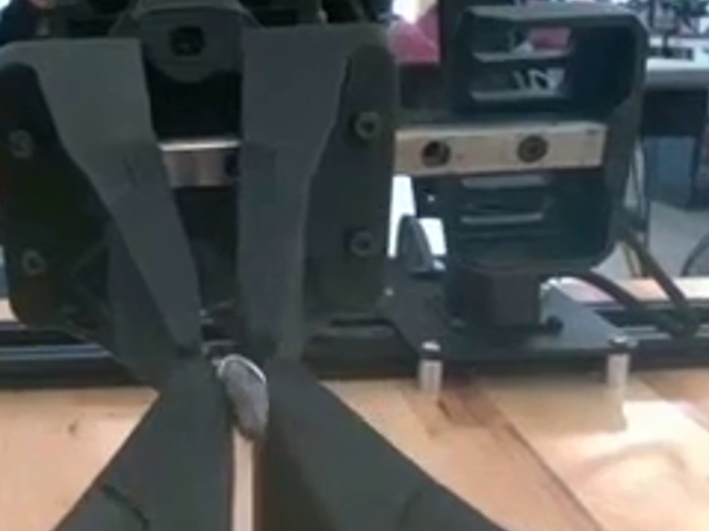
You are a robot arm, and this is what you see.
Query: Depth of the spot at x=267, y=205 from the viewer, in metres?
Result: ~0.154 metres
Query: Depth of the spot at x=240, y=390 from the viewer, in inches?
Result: ~3.8 inches
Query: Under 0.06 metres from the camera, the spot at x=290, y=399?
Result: Nope
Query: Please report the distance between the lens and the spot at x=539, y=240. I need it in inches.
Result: ~9.0 inches
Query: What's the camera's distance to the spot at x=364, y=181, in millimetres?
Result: ~187 millimetres
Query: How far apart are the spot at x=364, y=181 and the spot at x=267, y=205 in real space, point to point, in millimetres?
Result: ~37 millimetres
